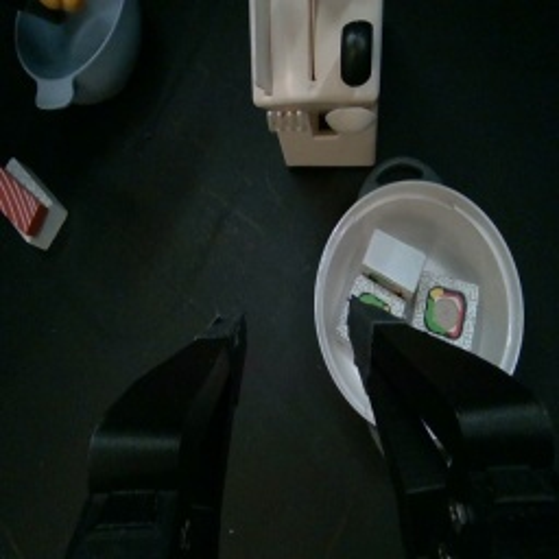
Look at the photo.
**Work out how far the surface at (485,236) is from the camera's viewpoint. Answer in centimetres. Round it. Just the number.**
26

**camera to the surface at (527,127) distance pls
Answer in centimetres. Round it. Just the number.**
32

**Determine the distance from the surface at (527,127) to the surface at (378,284). Answer in centimetres. Round it. Just the number.**
19

**So how far away from us is the surface at (311,101) in this picture, in centimetres? Round it. Just the number.**
26

**Given the surface at (140,518) and the surface at (29,348), return the one farther from the camera.**
surface at (29,348)

**Quick one: the surface at (378,284) or the surface at (140,193), which is farther out from the camera?**
surface at (140,193)

